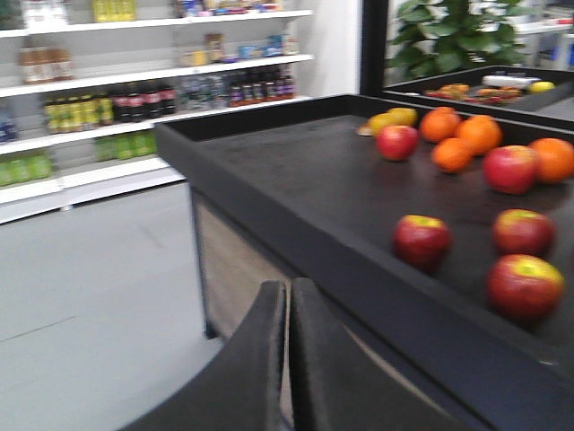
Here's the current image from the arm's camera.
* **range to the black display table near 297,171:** 105 cm.
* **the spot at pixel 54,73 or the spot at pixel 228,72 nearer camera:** The spot at pixel 54,73.
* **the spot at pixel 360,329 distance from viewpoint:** 57 cm.
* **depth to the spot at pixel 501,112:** 122 cm.
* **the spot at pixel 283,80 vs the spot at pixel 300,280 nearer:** The spot at pixel 300,280.
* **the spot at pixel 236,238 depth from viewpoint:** 107 cm.
